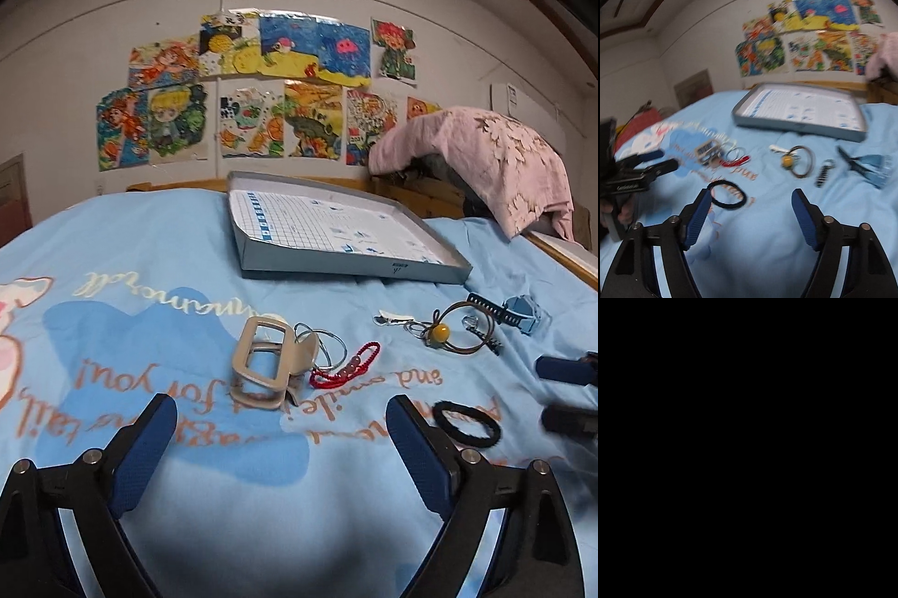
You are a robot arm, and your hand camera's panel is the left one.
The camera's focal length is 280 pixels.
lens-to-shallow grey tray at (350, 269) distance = 30.6 centimeters
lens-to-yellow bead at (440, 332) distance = 24.2 centimeters
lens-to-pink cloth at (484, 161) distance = 53.0 centimeters
